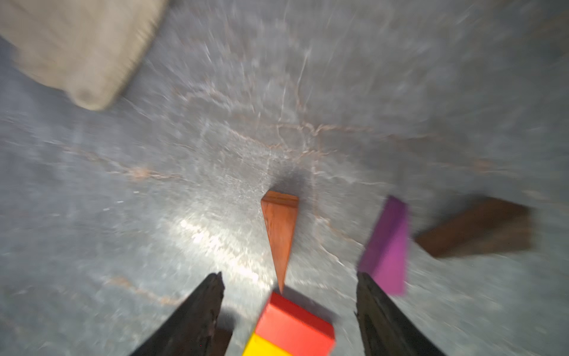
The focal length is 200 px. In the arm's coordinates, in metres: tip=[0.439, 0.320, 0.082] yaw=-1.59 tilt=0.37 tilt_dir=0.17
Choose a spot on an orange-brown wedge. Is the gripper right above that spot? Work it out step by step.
Orange-brown wedge: pixel (279, 231)
Spot straight below the gripper: (289, 248)
Gap right in the image ≈ -0.006 m
Gap up in the image ≈ 0.011 m
Image right, in the arm's axes = (cos(yaw), sin(yaw)) = (cos(-1.59), sin(-1.59)) = (-0.019, -1.000)
Image up, in the arm's axes = (-sin(yaw), cos(yaw)) = (1.000, -0.019)
Move = gap right × image right + gap up × image up = -0.006 × (-0.019, -1.000) + 0.011 × (1.000, -0.019) = (0.011, 0.006) m
Goal = tip + move = (0.439, 0.320) + (0.011, 0.006) = (0.450, 0.326) m
Distance to move = √(0.011² + 0.006²) = 0.013 m
Lined up (within 0.02 m)? 0.013 < 0.02, so yes
